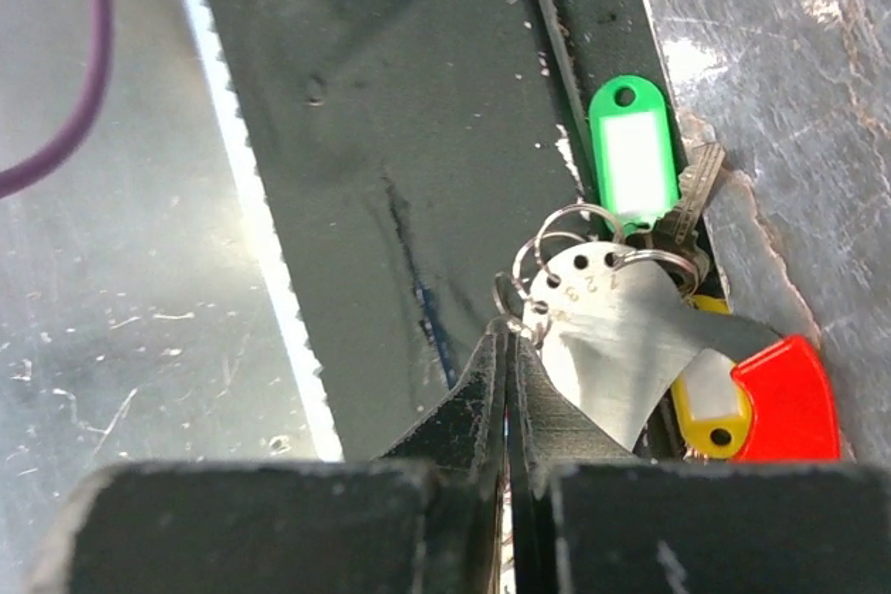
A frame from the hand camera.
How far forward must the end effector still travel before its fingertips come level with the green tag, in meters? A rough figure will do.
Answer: 0.06 metres
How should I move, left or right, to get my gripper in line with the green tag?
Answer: right
